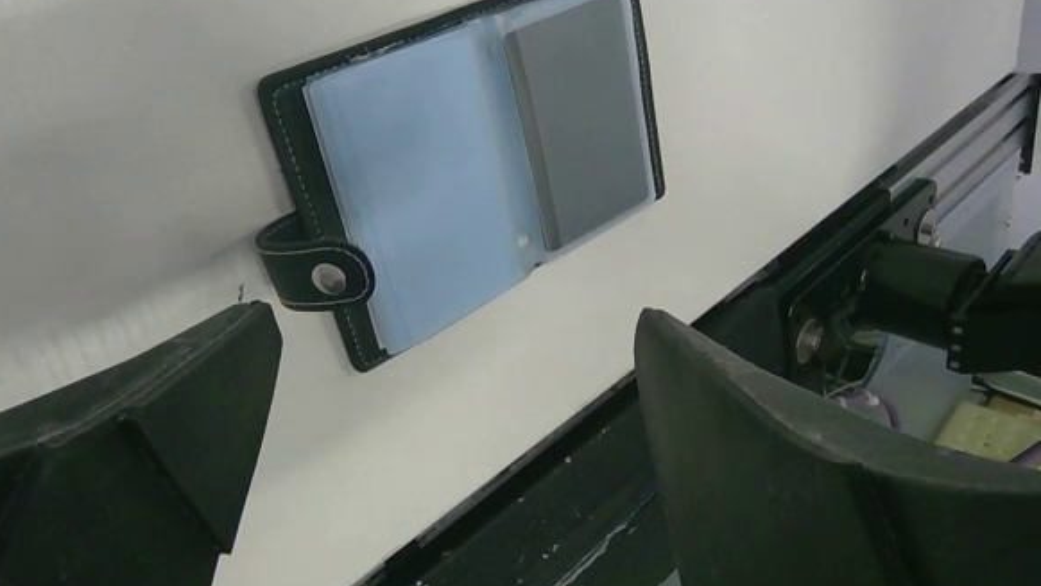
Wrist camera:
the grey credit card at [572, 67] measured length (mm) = 85
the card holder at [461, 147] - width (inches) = 3.9
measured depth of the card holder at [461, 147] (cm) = 23.4
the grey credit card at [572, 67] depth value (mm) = 255
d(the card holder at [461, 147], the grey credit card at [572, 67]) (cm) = 5.6
